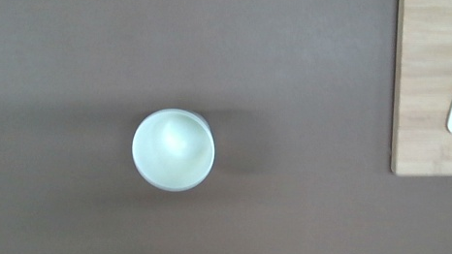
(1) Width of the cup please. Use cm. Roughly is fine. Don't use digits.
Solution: eight centimetres
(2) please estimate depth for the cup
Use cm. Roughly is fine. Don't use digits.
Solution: thirty-eight centimetres
